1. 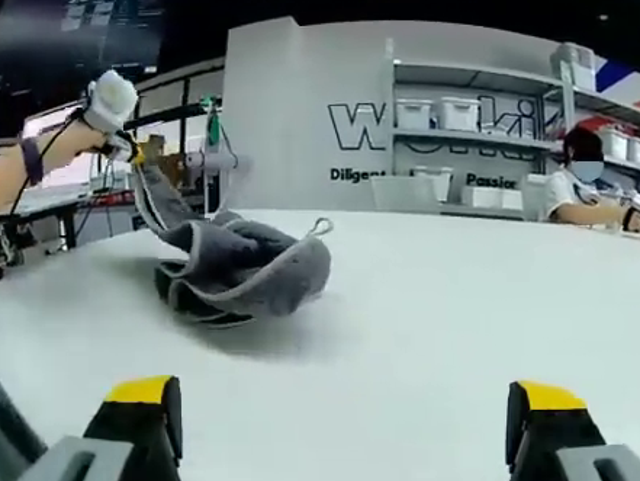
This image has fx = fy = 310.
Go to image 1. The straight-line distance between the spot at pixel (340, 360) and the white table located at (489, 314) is 0.18 m.
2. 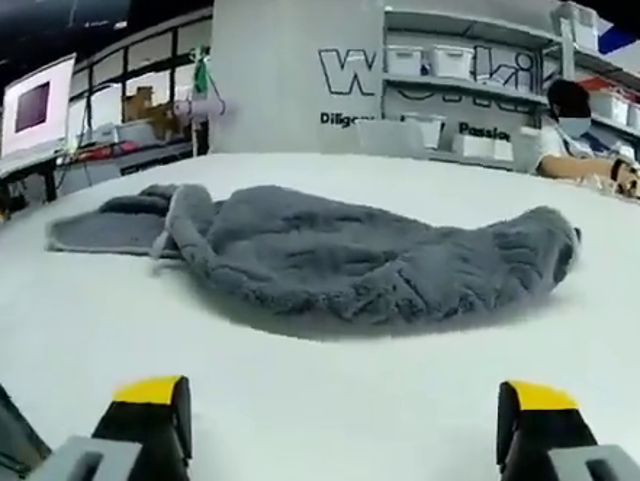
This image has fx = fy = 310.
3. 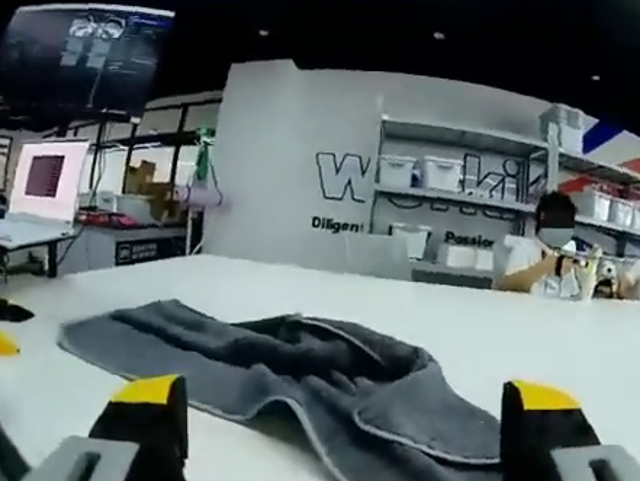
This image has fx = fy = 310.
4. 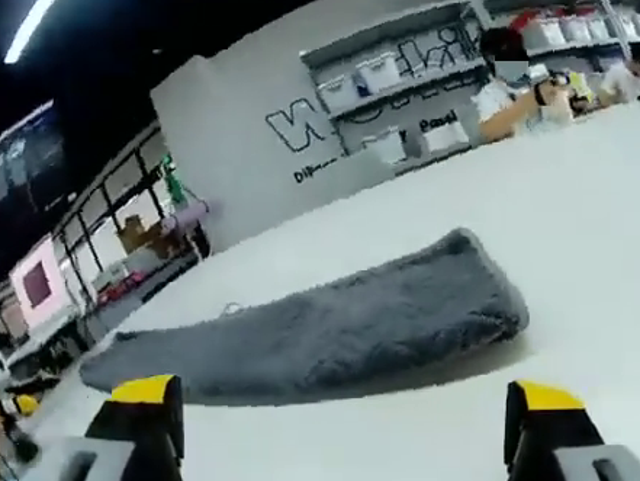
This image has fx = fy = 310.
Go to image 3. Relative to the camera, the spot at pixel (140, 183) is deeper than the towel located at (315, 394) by 2.26 m.
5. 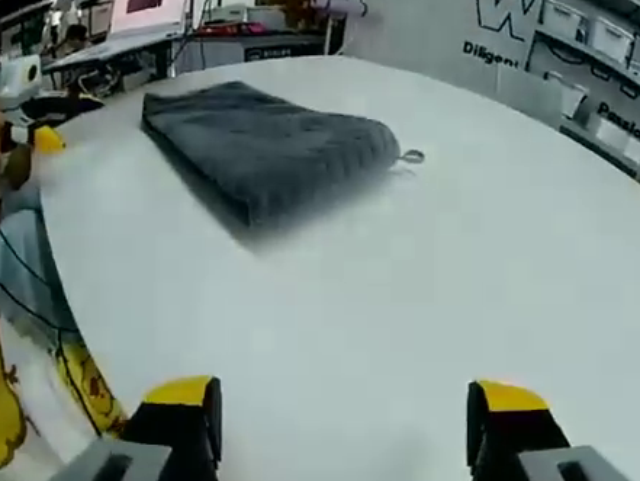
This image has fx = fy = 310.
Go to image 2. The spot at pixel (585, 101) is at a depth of 0.99 m.
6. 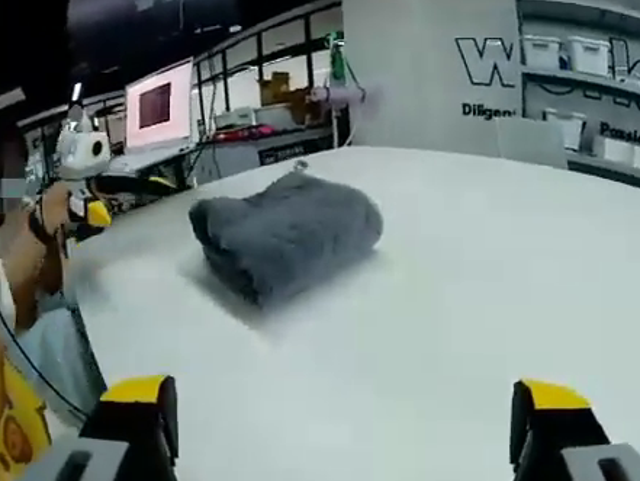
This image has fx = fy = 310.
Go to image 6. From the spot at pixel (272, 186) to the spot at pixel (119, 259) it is 0.30 m.
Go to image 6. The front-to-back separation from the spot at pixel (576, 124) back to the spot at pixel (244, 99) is 3.23 m.
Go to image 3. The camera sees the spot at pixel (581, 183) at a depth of 2.42 m.
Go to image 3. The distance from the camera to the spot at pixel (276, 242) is 2.96 m.
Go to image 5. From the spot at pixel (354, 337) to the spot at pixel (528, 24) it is 2.78 m.
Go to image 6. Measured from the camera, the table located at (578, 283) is 0.25 m away.
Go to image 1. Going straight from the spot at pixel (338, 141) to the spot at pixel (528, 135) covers 1.88 m.
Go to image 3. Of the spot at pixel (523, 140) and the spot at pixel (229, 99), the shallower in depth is the spot at pixel (523, 140).
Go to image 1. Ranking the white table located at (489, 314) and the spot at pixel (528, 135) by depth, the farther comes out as the spot at pixel (528, 135).
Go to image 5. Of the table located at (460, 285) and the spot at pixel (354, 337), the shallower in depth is the spot at pixel (354, 337).
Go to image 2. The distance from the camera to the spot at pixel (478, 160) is 1.97 m.
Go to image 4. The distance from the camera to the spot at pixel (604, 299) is 0.14 m.
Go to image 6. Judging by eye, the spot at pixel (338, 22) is 3.08 m from the camera.
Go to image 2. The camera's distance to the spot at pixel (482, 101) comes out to 2.27 m.
